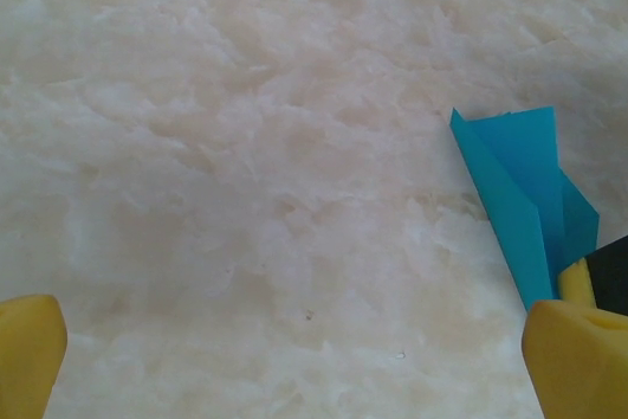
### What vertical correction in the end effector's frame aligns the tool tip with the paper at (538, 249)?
Down 3.9 in

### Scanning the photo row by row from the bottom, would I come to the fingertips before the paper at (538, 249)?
Yes

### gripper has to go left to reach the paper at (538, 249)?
No

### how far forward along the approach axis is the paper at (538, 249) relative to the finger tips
5.9 in

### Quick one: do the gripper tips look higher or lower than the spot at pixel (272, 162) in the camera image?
Lower

